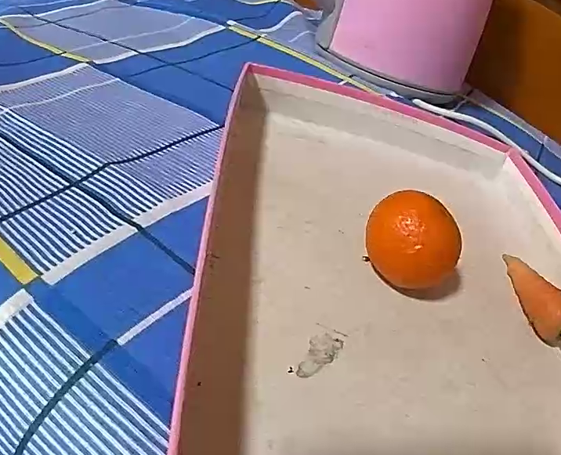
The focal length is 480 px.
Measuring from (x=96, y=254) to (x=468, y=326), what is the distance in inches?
5.90

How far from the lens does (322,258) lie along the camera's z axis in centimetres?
19.5

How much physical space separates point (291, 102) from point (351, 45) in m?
0.14

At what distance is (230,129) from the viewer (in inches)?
8.10

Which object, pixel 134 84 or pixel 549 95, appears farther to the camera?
pixel 549 95

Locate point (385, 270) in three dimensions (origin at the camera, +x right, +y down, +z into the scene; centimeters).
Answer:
(4.1, 1.6, 18.4)

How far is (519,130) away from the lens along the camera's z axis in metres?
0.45

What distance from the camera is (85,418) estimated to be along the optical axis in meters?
0.12

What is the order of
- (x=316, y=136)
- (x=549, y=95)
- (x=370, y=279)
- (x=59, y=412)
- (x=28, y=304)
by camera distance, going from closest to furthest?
(x=59, y=412) → (x=28, y=304) → (x=370, y=279) → (x=316, y=136) → (x=549, y=95)

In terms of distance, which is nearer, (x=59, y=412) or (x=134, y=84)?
(x=59, y=412)

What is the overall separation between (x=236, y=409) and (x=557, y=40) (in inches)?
21.55

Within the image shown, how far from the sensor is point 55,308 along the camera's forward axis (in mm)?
144

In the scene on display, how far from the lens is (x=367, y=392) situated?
0.484ft

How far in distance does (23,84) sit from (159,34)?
6.23 inches

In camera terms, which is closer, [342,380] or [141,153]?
[342,380]

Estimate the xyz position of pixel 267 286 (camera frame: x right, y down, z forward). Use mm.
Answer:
(-5, 21, 175)

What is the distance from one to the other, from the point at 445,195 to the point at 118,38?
296 millimetres

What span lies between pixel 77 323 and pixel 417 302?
0.426ft

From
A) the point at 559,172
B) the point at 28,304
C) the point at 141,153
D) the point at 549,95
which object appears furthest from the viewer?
the point at 549,95

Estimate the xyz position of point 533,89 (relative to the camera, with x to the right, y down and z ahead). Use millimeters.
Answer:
(296, -177, 501)

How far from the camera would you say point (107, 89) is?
11.42 inches

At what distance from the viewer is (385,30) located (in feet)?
1.24

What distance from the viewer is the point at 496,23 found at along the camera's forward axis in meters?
0.49
